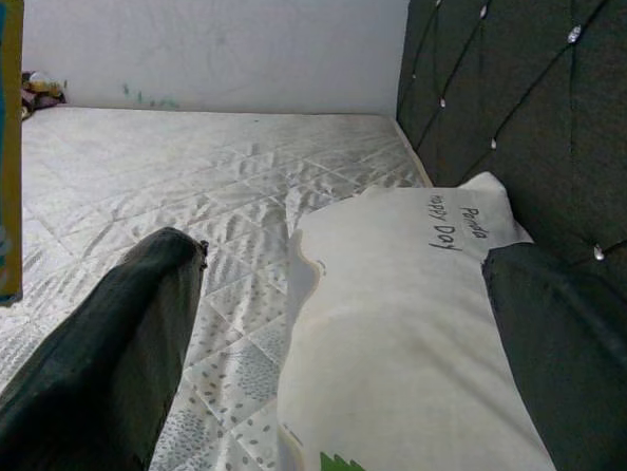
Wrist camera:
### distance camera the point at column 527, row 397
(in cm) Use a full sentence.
The photo places the point at column 527, row 397 at a depth of 9 cm.

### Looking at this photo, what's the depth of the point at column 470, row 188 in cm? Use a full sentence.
In camera coordinates, the point at column 470, row 188 has a depth of 63 cm.

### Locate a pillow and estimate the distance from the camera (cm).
column 416, row 303, 39 cm

